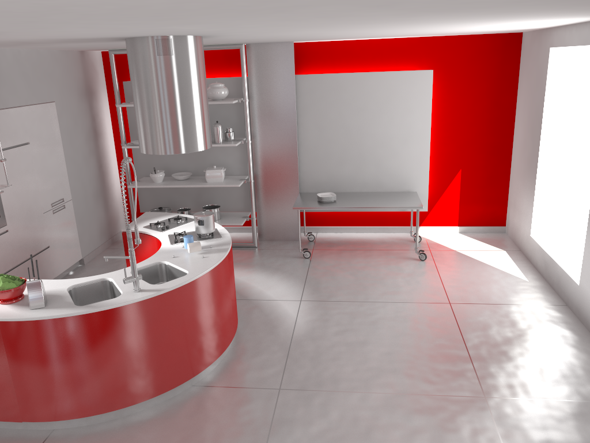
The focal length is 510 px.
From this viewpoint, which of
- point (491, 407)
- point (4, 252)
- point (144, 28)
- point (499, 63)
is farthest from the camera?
point (499, 63)

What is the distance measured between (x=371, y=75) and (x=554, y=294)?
129 inches

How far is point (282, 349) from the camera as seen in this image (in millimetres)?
4405

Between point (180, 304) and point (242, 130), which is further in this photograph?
point (242, 130)

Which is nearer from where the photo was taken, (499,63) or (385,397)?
(385,397)

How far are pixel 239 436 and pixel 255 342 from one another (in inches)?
46.6

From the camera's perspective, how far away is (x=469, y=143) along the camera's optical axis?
22.2 feet

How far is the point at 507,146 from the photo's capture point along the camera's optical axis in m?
6.71

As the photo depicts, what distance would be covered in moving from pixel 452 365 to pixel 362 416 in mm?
979

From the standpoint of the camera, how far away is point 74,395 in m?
3.44

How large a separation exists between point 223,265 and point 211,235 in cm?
57

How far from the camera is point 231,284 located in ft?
14.4

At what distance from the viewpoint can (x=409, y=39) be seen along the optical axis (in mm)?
6464

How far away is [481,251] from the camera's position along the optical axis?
643cm

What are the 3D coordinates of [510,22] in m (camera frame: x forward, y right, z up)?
(4.22, 1.78, 1.64)

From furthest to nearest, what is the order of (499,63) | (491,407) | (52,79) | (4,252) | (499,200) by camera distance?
(499,200), (499,63), (52,79), (4,252), (491,407)

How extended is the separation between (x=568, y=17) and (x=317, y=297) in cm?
332

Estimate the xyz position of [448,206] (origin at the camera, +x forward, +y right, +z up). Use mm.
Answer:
(7041, 2116, 210)

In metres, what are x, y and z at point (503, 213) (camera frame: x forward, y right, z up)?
(6.98, 2.85, 0.11)

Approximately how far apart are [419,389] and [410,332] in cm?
83

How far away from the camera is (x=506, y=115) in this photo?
21.7ft

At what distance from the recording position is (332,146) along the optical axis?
21.9ft

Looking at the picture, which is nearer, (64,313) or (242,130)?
(64,313)
